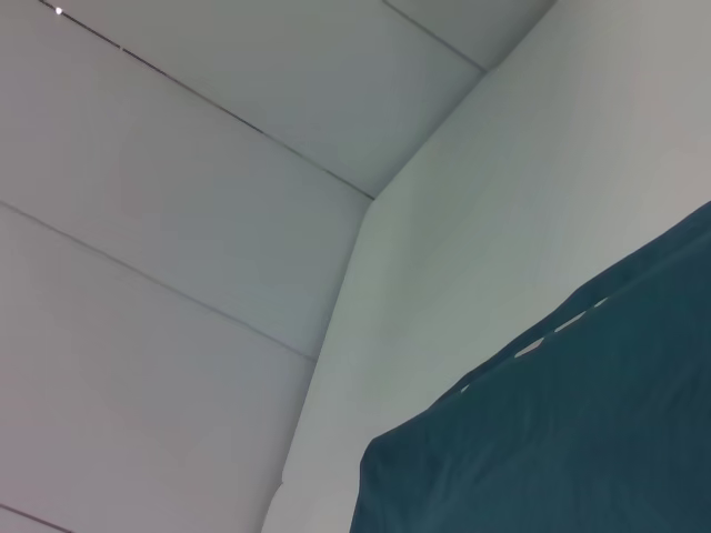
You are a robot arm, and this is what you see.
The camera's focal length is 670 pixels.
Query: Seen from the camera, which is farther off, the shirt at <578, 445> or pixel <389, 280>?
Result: Pixel <389, 280>.
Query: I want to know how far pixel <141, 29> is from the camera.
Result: Roughly 46.9 inches.
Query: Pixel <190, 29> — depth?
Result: Roughly 45.8 inches.
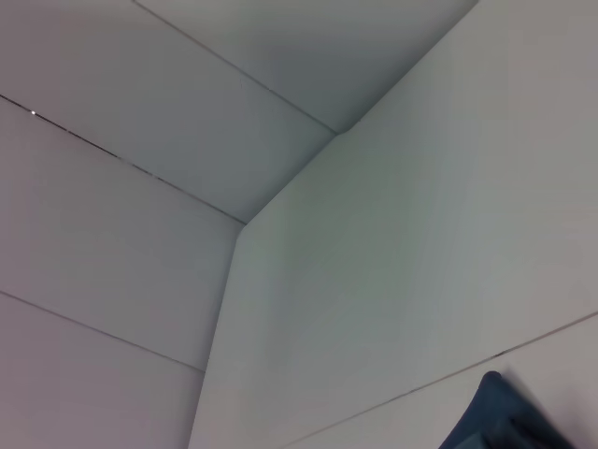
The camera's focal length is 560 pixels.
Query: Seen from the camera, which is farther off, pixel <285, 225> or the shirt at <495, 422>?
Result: Pixel <285, 225>.
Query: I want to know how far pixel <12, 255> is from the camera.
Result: Roughly 41.6 inches.
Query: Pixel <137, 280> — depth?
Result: Roughly 46.0 inches.
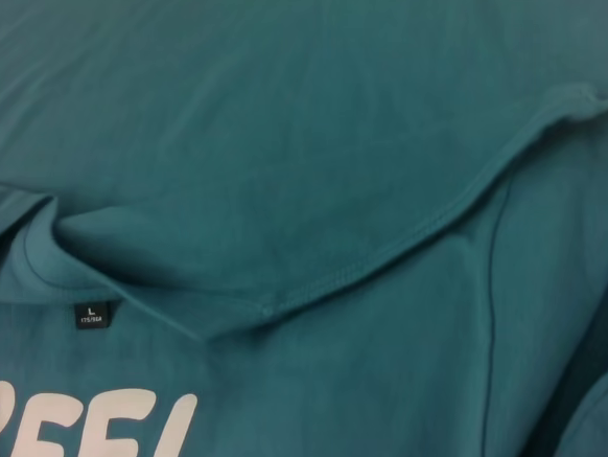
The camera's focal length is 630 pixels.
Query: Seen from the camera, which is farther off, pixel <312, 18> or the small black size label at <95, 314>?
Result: Pixel <312, 18>.
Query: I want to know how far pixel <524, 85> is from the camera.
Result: Roughly 11.1 inches.
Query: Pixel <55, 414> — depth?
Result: Roughly 11.6 inches.
